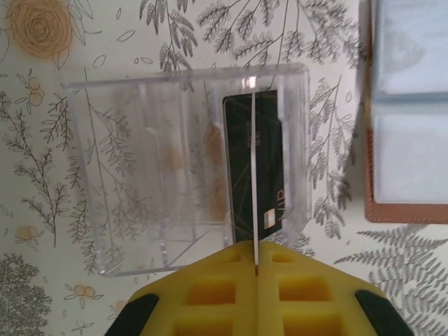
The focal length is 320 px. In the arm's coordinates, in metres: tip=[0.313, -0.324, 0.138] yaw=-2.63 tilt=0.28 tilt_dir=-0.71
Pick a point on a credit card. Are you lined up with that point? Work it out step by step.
Credit card: pixel (269, 165)
Spot straight below the gripper: (270, 176)
Offset right in the picture ≈ 0.000 m
Offset up in the picture ≈ 0.006 m
Picture right, in the arm's axes = (cos(yaw), sin(yaw)) = (cos(-2.63), sin(-2.63)) = (-0.872, -0.490)
Picture up, in the arm's axes = (-sin(yaw), cos(yaw)) = (0.490, -0.872)
Move = offset right × picture right + offset up × picture up = 0.000 × (-0.872, -0.490) + 0.006 × (0.490, -0.872) = (0.003, -0.005) m
Target = tip + move = (0.313, -0.324) + (0.003, -0.005) = (0.316, -0.329) m
Length of the move = √(0.003² + (-0.005)²) = 0.006 m
Lined up (within 0.02 m)? 0.006 < 0.02, so yes
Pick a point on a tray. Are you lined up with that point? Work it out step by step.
Tray: pixel (127, 182)
Spot straight below the gripper: (270, 176)
Offset right in the picture ≈ -0.102 m
Offset up in the picture ≈ -0.017 m
Picture right, in the arm's axes = (cos(yaw), sin(yaw)) = (cos(-2.63), sin(-2.63)) = (-0.872, -0.490)
Picture up, in the arm's axes = (-sin(yaw), cos(yaw)) = (0.490, -0.872)
Move = offset right × picture right + offset up × picture up = -0.102 × (-0.872, -0.490) + (-0.017) × (0.490, -0.872) = (0.081, 0.065) m
Target = tip + move = (0.313, -0.324) + (0.081, 0.065) = (0.394, -0.259) m
Length of the move = √(0.081² + 0.065²) = 0.104 m
Lined up (within 0.02 m)? 0.104 ≥ 0.02, so no
